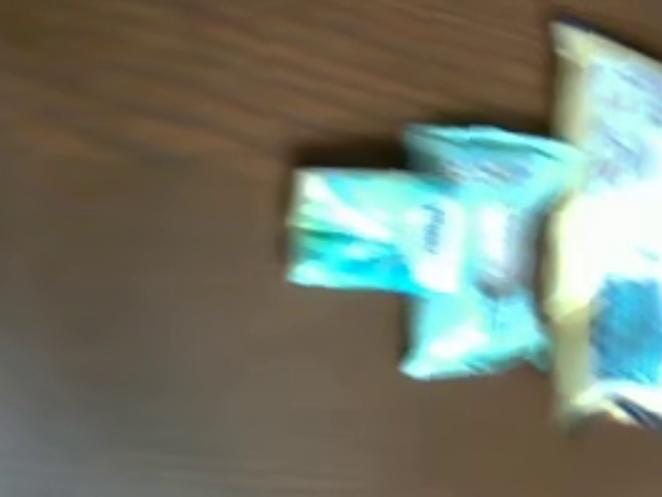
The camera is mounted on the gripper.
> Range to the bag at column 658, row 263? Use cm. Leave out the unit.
41.6
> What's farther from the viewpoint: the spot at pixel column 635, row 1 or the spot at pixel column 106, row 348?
spot at pixel column 635, row 1
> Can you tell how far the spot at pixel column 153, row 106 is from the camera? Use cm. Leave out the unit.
36.1
